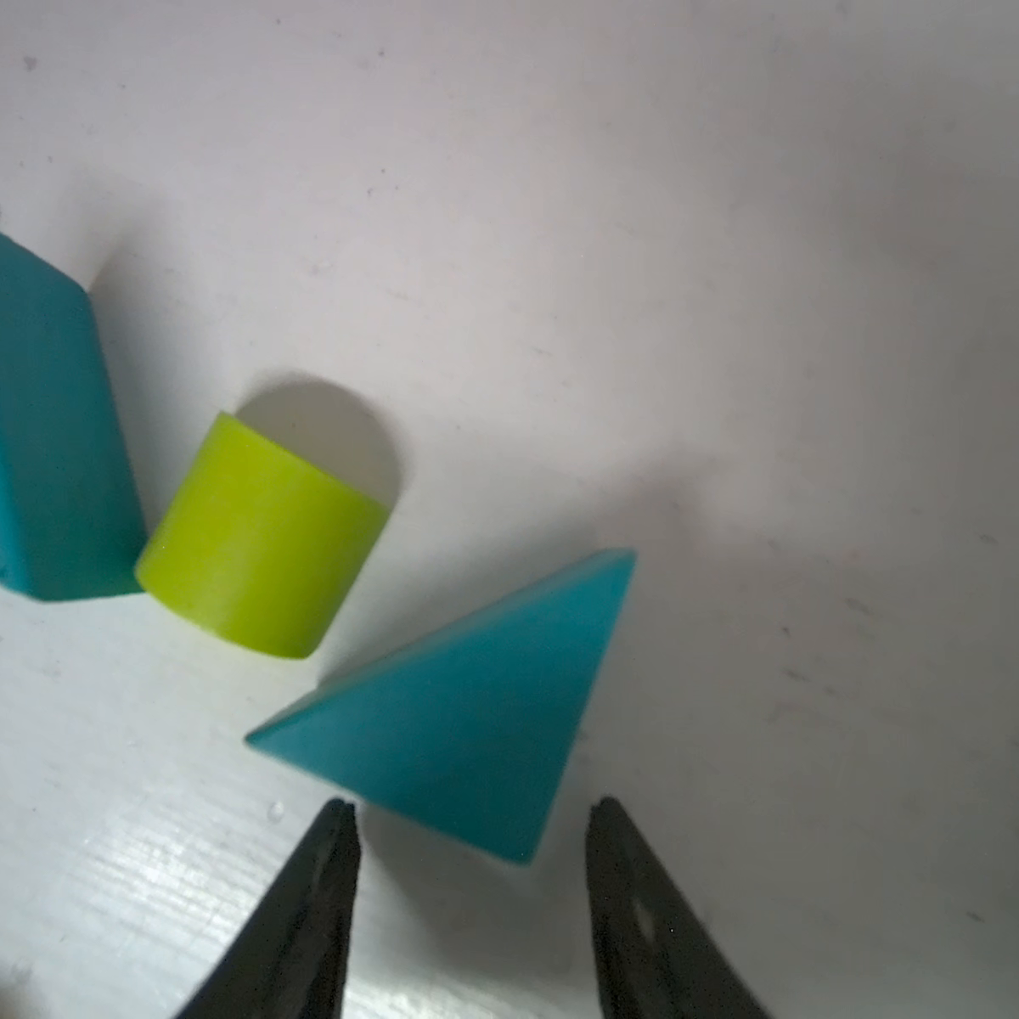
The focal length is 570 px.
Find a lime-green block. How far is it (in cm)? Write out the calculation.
Location: (263, 539)
Endpoints: (174, 498), (346, 594)
Size in pixels = √((346 - 174)² + (594 - 498)²) = 197 px
Actual size ≈ 3.1 cm
Distance = focal length × actual size / size in pixels = 570 × 3.1 / 197 = 9.0 cm
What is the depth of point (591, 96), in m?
0.108
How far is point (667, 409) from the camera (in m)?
0.104
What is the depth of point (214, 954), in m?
0.102
